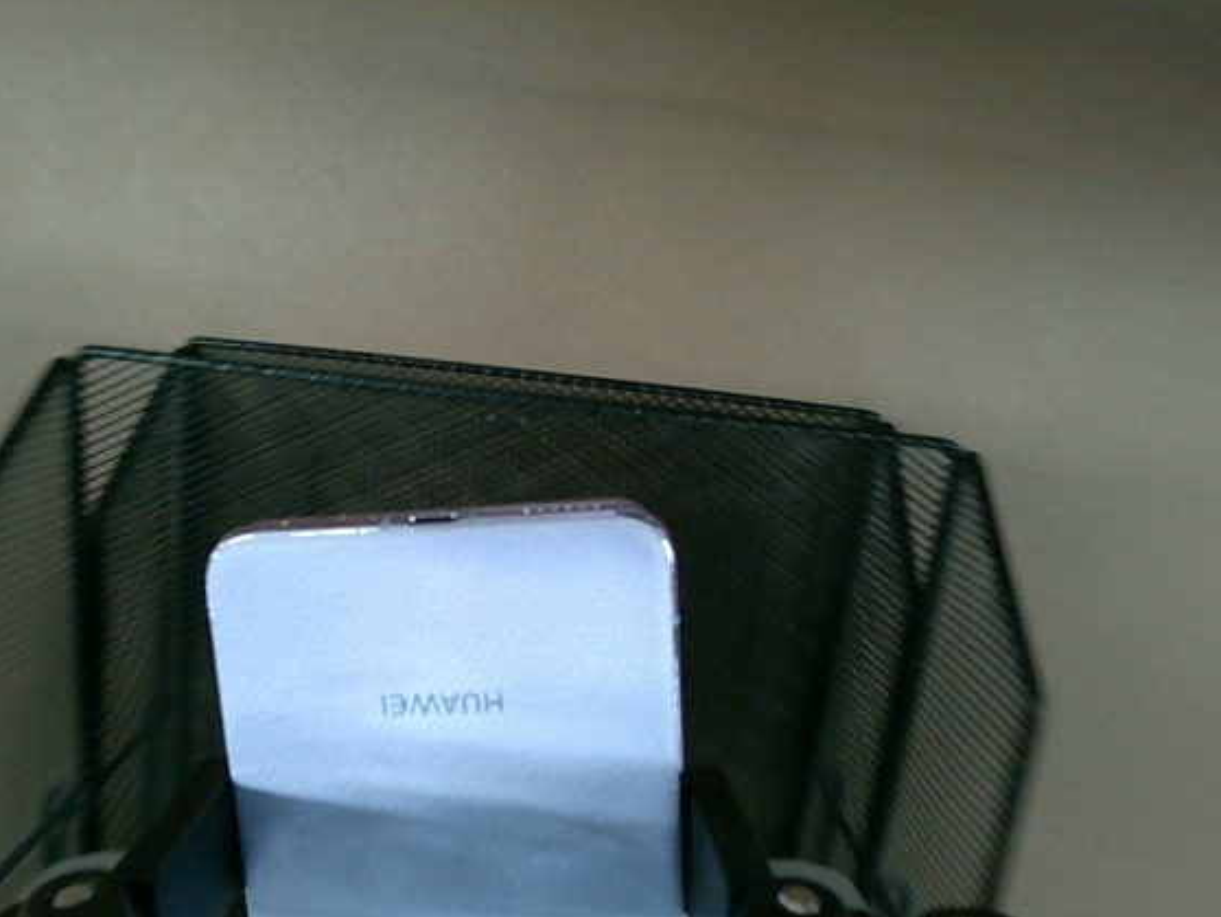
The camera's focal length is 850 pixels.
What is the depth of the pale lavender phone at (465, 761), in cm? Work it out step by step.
Real span ≈ 7.4 cm
Opposite edges: (230, 772), (680, 751)
Apparent span = √((680 - 230)² + (772 - 751)²) = 450 px
Distance = focal length × real span / apparent span = 850 × 7.4 / 450 = 14.0 cm
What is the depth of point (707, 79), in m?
0.27
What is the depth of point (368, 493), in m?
0.30
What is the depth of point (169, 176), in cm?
28.1
